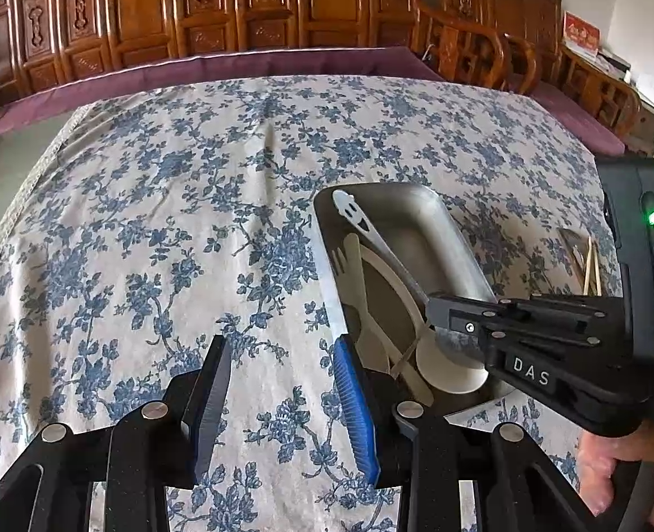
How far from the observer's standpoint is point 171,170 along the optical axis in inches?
15.17

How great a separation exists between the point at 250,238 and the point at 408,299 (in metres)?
0.157

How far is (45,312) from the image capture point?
9.74 inches

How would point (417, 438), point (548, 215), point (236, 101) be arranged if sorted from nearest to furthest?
point (417, 438) < point (548, 215) < point (236, 101)

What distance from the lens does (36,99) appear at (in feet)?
2.701

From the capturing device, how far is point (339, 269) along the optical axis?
0.956 ft

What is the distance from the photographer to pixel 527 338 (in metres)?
0.137

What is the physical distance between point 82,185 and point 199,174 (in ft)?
0.548

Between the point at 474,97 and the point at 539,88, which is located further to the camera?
the point at 539,88

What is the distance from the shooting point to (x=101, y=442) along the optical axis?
65mm

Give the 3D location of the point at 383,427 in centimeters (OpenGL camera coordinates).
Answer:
(1.5, -4.1, -8.1)

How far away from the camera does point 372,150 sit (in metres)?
0.444

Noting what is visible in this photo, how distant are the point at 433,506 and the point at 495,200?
0.422 m

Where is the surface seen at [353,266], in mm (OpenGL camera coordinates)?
(22, -1, -292)

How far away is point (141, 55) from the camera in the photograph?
3.140 ft

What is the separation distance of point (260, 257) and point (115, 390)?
0.175 metres

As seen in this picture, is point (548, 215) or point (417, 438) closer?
point (417, 438)

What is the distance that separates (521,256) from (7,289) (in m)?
0.570

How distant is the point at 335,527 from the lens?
180 millimetres

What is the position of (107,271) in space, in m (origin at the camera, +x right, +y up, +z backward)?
(-0.210, -0.007, -0.286)

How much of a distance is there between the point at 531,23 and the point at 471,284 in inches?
64.00

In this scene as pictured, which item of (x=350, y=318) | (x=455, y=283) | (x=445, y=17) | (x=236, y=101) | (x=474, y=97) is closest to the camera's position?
(x=350, y=318)

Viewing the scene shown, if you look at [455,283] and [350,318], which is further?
[455,283]
